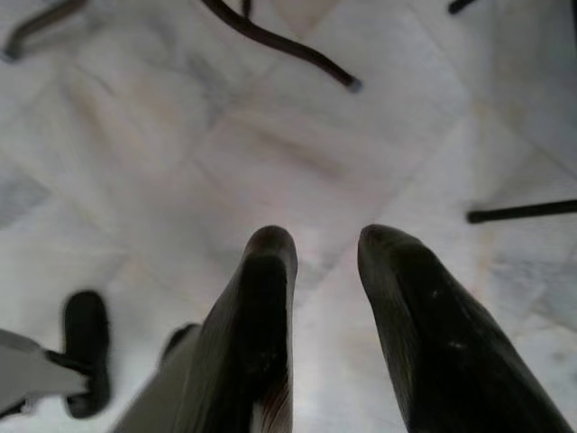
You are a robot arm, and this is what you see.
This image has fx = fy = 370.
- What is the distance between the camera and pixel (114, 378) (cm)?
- Looks like 60.5 cm.
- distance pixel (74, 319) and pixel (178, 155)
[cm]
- I get 32.3 cm.
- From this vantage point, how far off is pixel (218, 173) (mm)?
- Roughly 657 mm.
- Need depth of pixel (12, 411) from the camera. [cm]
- I'd estimate 41.3 cm.
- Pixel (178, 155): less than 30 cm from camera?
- No.
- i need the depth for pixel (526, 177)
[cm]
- Its depth is about 77.4 cm.
